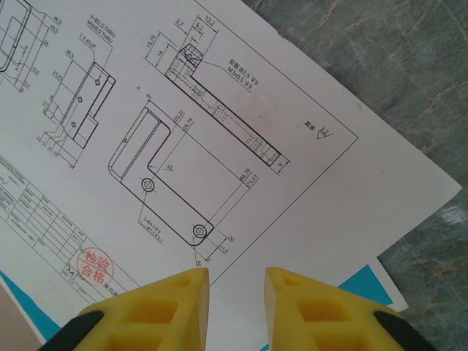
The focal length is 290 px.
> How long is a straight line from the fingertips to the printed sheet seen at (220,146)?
2.4 in
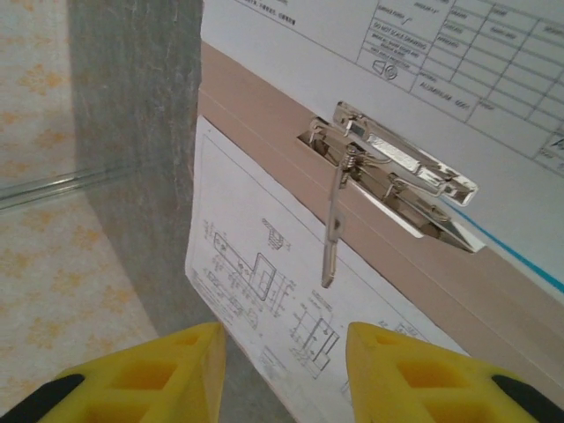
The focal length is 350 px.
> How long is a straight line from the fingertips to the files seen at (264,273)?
7.0 in
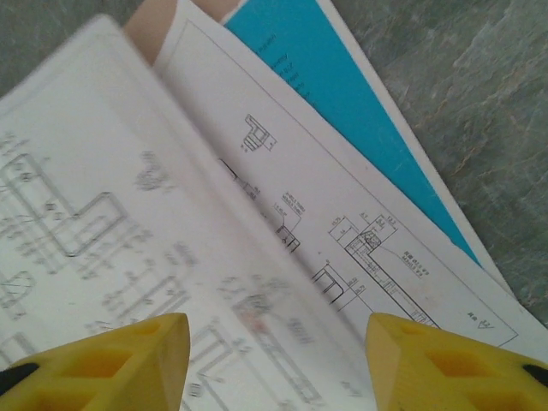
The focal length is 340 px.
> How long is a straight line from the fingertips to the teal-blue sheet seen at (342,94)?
5.0 in
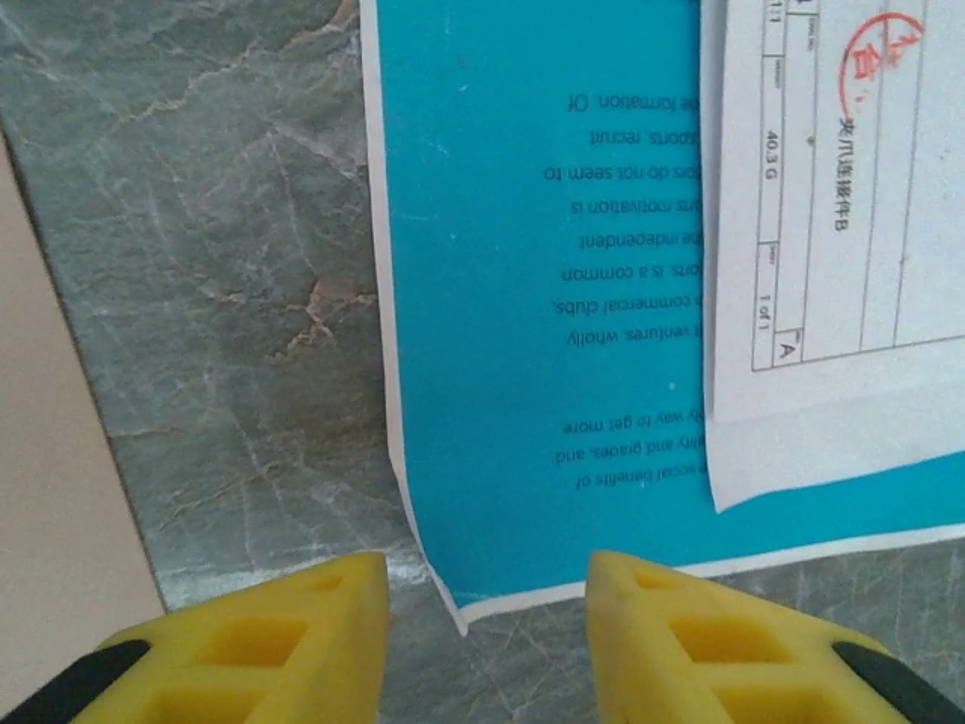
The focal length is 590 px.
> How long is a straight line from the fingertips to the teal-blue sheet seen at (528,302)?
2.0 in
